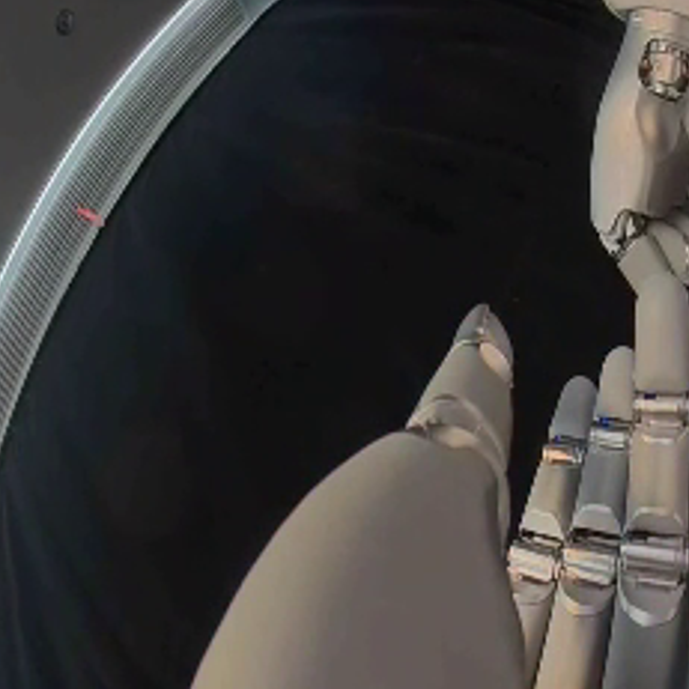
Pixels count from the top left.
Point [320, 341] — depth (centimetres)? 68.3 centimetres
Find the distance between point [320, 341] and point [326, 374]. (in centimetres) 5.1 centimetres
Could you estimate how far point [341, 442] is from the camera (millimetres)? 605 millimetres
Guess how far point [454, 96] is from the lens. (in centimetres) 78.5 centimetres
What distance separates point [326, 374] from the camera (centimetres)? 65.7 centimetres
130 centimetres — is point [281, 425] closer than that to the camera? Yes
